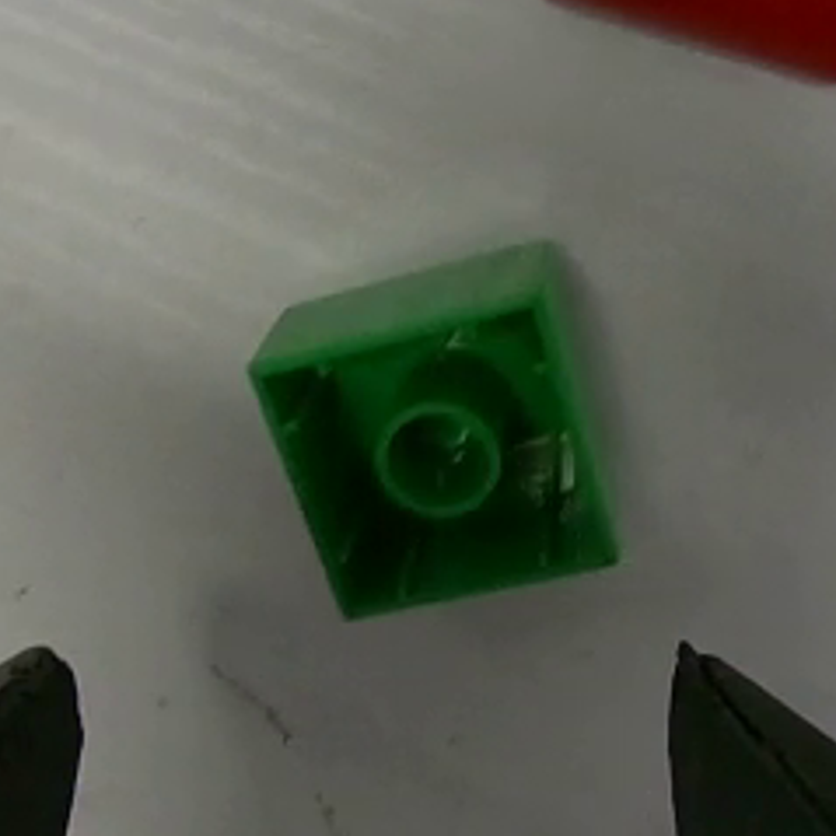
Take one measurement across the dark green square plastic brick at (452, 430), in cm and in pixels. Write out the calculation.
Physical size ~ 3.2 cm
Endpoints: (285, 468), (586, 401)
Apparent size = sqrt((586 - 285)**2 + (468 - 401)**2) = 308 px
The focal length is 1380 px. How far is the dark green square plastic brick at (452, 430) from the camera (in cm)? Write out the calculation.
Depth = focal length * physical size / apparent size = 1380 * 3.2 / 308 = 14.3 cm
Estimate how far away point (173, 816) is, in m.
0.20
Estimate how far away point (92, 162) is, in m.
0.15
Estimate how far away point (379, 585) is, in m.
0.15
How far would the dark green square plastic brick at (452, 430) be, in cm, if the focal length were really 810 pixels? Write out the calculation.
Depth = focal length * physical size / apparent size = 810 * 3.2 / 308 = 8.4 cm
